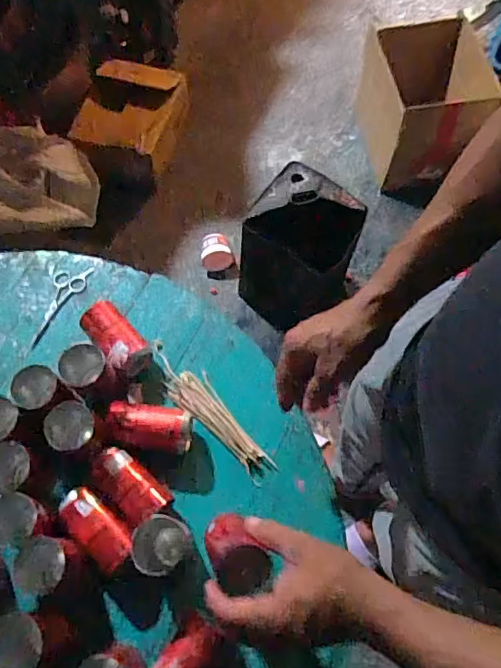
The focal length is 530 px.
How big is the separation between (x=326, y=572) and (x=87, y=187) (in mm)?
1303

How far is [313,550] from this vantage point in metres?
0.461

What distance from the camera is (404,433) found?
1.539 ft

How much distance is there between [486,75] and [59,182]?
54.08 inches

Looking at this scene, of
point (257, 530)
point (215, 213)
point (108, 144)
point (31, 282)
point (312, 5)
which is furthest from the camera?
point (312, 5)

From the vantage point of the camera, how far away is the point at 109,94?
162.8 centimetres

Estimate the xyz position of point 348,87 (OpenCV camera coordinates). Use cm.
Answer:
(35.0, -88.2, 187.1)

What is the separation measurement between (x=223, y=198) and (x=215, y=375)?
1.201 metres

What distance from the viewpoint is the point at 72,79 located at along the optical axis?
5.353 ft

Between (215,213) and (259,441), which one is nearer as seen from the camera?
(259,441)

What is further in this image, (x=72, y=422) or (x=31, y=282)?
(x=31, y=282)

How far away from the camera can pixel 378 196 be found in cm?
174.7

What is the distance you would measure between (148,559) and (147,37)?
2020 millimetres

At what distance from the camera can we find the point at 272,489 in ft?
2.079

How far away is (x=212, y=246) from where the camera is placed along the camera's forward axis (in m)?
1.529

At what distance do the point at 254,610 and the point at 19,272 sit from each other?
0.568 meters

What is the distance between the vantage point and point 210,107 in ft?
5.724

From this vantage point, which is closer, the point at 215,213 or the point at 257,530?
the point at 257,530

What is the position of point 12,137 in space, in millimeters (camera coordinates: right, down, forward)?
(-635, -526, 1364)

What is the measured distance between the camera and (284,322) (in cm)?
151.4

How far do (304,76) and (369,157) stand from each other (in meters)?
0.413

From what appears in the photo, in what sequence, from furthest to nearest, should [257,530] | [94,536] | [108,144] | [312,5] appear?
1. [312,5]
2. [108,144]
3. [94,536]
4. [257,530]

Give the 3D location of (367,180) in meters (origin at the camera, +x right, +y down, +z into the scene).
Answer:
(0.389, -0.513, 1.757)
